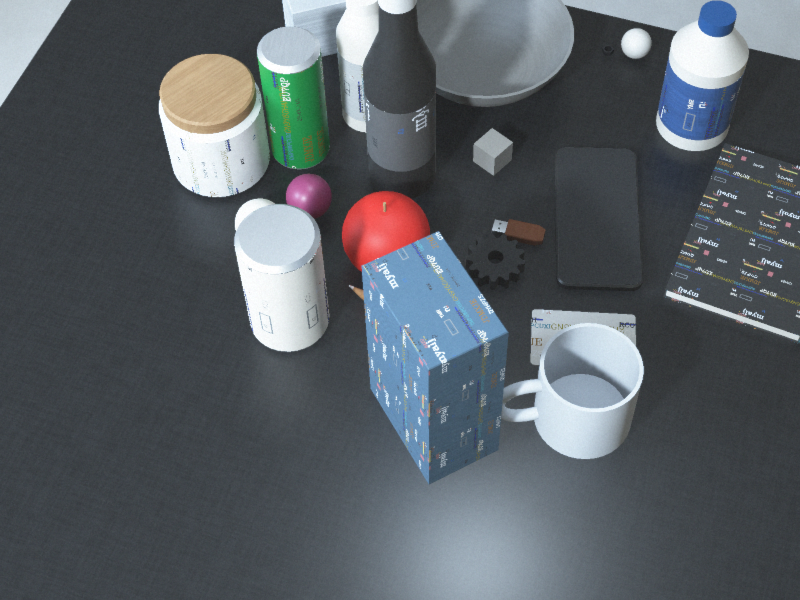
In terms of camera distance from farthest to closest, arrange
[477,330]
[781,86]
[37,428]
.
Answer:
[781,86], [37,428], [477,330]

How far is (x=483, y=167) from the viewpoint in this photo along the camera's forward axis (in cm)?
125.8

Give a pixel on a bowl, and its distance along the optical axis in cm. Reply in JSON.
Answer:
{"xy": [495, 47], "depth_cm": 133.4}

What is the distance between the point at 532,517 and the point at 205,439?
26.5 centimetres

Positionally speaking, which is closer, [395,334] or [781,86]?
[395,334]

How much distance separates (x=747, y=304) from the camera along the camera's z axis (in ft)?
3.805

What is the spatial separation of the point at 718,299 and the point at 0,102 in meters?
1.485

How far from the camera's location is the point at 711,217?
120.9cm

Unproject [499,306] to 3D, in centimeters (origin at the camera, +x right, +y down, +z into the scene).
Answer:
(8.4, 0.5, 117.8)

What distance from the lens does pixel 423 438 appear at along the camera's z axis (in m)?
1.039

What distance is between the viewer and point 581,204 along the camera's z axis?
1.225 meters

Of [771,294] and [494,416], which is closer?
[494,416]

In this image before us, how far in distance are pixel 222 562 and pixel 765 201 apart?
557 mm

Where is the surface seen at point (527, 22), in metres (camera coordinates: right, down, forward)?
(0.121, -0.264, 1.332)

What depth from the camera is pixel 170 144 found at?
3.961 feet

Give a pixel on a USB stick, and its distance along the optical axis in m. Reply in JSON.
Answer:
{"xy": [520, 231], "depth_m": 1.210}

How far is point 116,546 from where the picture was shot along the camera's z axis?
106.6 centimetres

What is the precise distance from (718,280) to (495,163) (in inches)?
8.69

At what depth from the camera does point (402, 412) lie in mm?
1066
